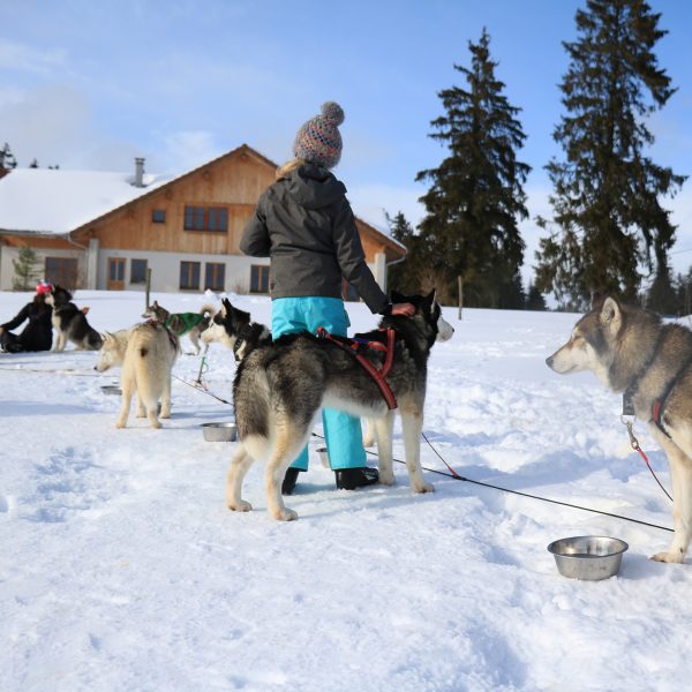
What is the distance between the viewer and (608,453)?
6.01m

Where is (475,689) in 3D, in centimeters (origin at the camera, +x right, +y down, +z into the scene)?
(40, 105, 218)

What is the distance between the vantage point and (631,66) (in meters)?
31.0

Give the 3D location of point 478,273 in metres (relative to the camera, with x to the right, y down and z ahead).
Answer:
(7.31, -3.99, 39.50)

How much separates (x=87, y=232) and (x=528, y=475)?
98.3ft

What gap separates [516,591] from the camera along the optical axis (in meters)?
2.93

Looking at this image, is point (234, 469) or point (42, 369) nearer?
point (234, 469)

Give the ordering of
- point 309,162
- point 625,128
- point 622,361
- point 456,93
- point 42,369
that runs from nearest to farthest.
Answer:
point 622,361 → point 309,162 → point 42,369 → point 625,128 → point 456,93

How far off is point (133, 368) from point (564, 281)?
28.9 meters

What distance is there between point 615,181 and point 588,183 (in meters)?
1.09

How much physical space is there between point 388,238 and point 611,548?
93.2 ft

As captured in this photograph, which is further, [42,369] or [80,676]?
[42,369]

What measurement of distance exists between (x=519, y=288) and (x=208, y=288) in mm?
36919

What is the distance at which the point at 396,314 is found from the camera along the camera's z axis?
4562 millimetres

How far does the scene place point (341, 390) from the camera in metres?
4.02

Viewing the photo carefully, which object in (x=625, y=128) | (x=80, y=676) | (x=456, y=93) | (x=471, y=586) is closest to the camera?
(x=80, y=676)

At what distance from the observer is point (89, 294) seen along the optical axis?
2436cm

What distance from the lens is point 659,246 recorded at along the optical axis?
32.4 m

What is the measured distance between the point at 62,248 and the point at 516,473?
3223cm

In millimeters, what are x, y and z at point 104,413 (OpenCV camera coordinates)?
(-2386, 666, 7043)

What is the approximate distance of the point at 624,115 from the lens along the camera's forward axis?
31.2m

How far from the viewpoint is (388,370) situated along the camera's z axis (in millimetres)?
4258

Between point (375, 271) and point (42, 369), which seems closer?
point (42, 369)
